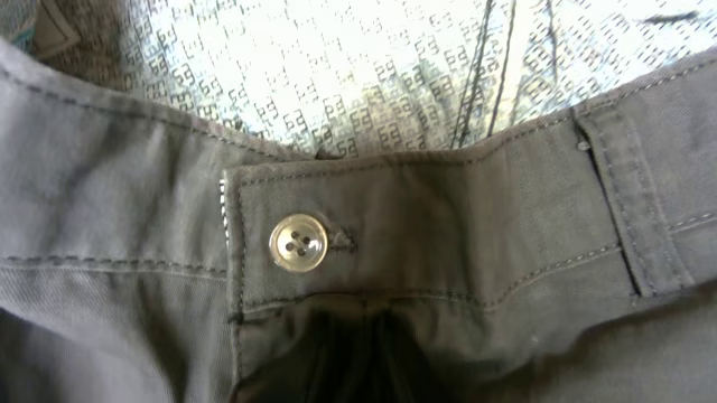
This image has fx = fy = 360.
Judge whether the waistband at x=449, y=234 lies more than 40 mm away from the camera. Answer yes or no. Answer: Yes
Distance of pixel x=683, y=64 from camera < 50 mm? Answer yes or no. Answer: No
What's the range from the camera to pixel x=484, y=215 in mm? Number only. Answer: 96
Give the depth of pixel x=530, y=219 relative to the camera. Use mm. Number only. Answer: 95
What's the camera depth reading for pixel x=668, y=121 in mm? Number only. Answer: 89
